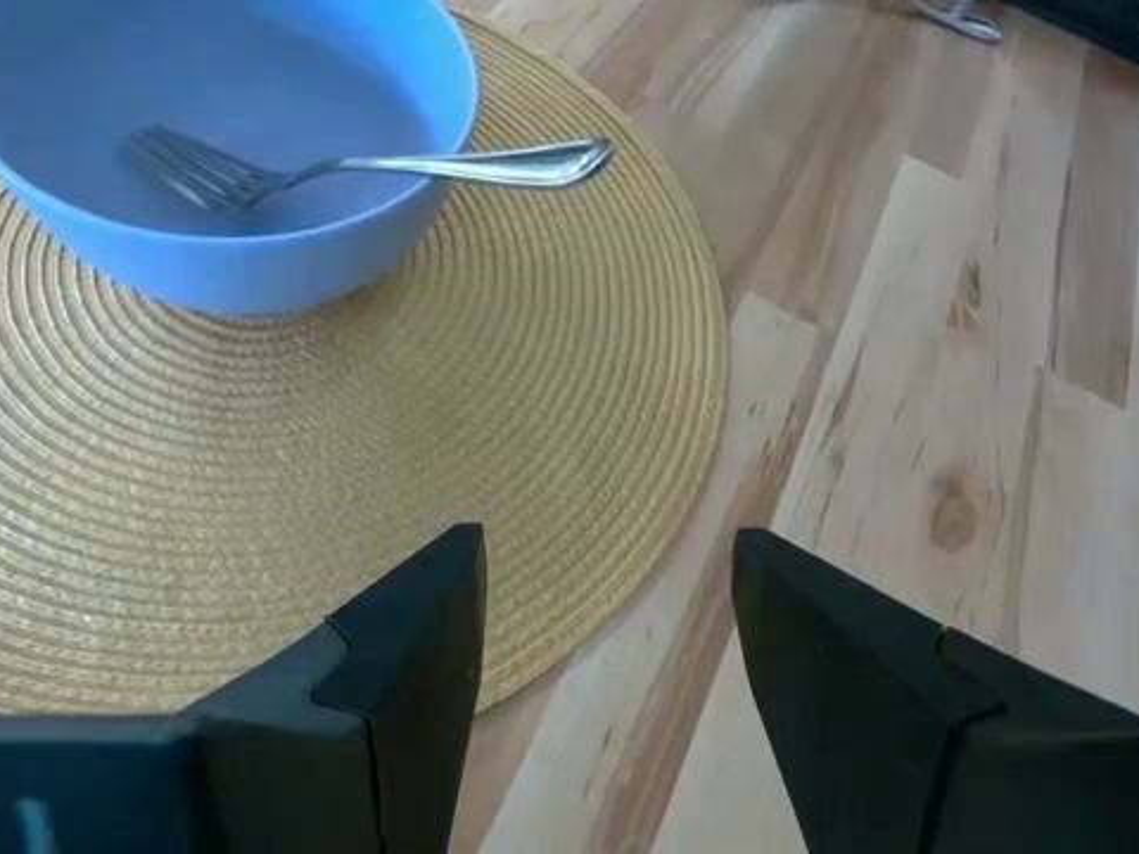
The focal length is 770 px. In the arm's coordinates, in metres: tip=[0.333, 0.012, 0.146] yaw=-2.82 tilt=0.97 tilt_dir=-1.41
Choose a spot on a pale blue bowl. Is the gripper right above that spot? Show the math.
Pale blue bowl: pixel (302, 81)
Spot straight below the gripper: (477, 770)
Offset right in the picture ≈ -0.090 m
Offset up in the picture ≈ 0.235 m
Picture right, in the arm's axes = (cos(yaw), sin(yaw)) = (cos(-2.82), sin(-2.82)) = (-0.949, -0.316)
Picture up, in the arm's axes = (-sin(yaw), cos(yaw)) = (0.316, -0.949)
Move = offset right × picture right + offset up × picture up = -0.090 × (-0.949, -0.316) + 0.235 × (0.316, -0.949) = (0.160, -0.195) m
Target = tip + move = (0.333, 0.012) + (0.160, -0.195) = (0.493, -0.183) m
Distance to move = √(0.160² + (-0.195)²) = 0.252 m
Lined up (within 0.02 m)? 0.252 ≥ 0.02, so no
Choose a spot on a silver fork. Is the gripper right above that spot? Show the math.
Silver fork: pixel (224, 181)
Spot straight below the gripper: (477, 770)
Offset right in the picture ≈ -0.112 m
Offset up in the picture ≈ 0.194 m
Picture right, in the arm's axes = (cos(yaw), sin(yaw)) = (cos(-2.82), sin(-2.82)) = (-0.949, -0.316)
Picture up, in the arm's axes = (-sin(yaw), cos(yaw)) = (0.316, -0.949)
Move = offset right × picture right + offset up × picture up = -0.112 × (-0.949, -0.316) + 0.194 × (0.316, -0.949) = (0.168, -0.149) m
Target = tip + move = (0.333, 0.012) + (0.168, -0.149) = (0.501, -0.137) m
Distance to move = √(0.168² + (-0.149)²) = 0.225 m
Lined up (within 0.02 m)? 0.225 ≥ 0.02, so no
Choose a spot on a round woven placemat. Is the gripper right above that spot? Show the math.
Round woven placemat: pixel (112, 478)
Spot straight below the gripper: (477, 770)
Offset right in the picture ≈ -0.123 m
Offset up in the picture ≈ 0.080 m
Picture right, in the arm's axes = (cos(yaw), sin(yaw)) = (cos(-2.82), sin(-2.82)) = (-0.949, -0.316)
Picture up, in the arm's axes = (-sin(yaw), cos(yaw)) = (0.316, -0.949)
Move = offset right × picture right + offset up × picture up = -0.123 × (-0.949, -0.316) + 0.080 × (0.316, -0.949) = (0.142, -0.037) m
Target = tip + move = (0.333, 0.012) + (0.142, -0.037) = (0.475, -0.025) m
Distance to move = √(0.142² + (-0.037)²) = 0.147 m
Lined up (within 0.02 m)? 0.147 ≥ 0.02, so no
